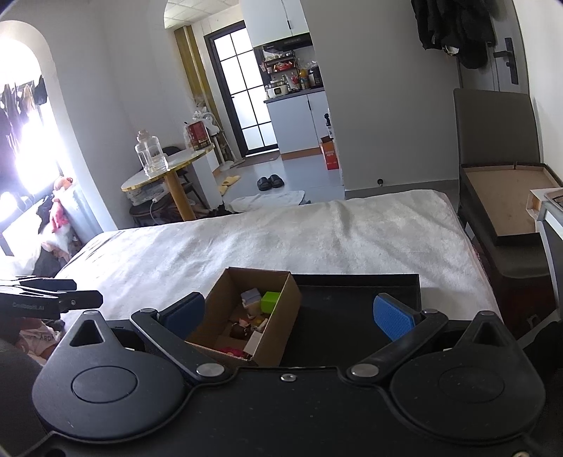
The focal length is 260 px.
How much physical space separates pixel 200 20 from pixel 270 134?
1926 millimetres

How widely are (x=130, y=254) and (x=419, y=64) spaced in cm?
180.4

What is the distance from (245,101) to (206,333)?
10.518ft

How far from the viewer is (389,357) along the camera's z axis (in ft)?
0.19

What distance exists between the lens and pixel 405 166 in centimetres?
155.2

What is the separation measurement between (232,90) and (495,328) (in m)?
3.54

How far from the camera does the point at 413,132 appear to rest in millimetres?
1412

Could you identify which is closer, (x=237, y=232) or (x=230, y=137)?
(x=237, y=232)

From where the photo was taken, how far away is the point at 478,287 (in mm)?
393

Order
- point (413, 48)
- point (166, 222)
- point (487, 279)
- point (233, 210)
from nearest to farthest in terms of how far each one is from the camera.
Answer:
point (487, 279) → point (413, 48) → point (166, 222) → point (233, 210)

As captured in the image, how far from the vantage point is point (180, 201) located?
1308 millimetres

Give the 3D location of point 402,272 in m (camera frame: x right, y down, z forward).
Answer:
(0.257, 0.094, 0.512)

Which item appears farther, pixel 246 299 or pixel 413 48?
pixel 413 48

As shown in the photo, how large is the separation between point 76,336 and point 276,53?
128.41 inches

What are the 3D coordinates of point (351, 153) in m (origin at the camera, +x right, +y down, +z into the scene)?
(0.446, -0.486, 1.600)

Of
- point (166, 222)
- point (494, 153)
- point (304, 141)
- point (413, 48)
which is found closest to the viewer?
point (494, 153)

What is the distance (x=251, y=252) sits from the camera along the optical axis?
752mm

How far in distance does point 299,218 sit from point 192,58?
9.897 feet

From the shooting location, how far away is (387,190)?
5.293ft

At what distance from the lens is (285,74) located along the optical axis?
264.5 cm

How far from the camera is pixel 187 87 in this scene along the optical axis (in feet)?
9.39

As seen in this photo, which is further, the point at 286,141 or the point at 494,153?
the point at 286,141

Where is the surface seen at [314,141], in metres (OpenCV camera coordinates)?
(0.361, -0.948, 2.739)
